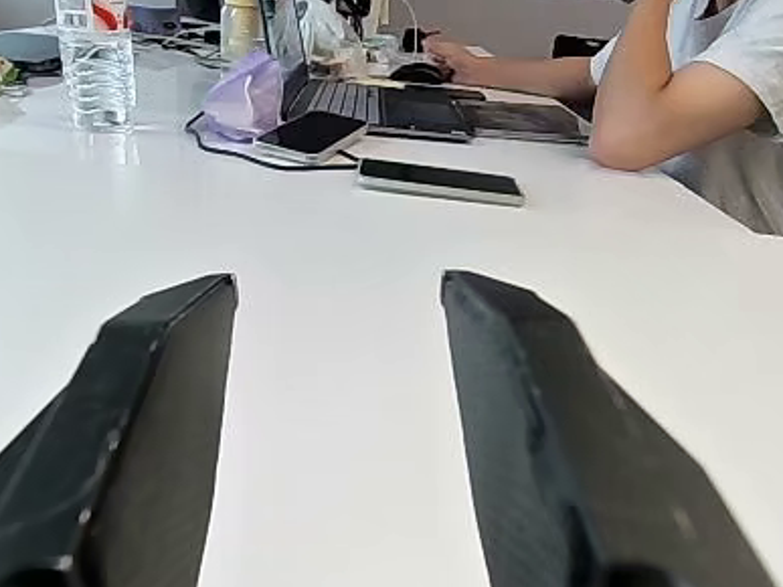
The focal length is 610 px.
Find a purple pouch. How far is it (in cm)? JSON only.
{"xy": [239, 108], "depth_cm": 67.1}
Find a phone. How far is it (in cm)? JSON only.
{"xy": [383, 175], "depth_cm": 58.5}
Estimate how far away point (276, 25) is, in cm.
83.0
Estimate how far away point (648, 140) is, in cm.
70.1
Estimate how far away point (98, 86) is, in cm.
65.2
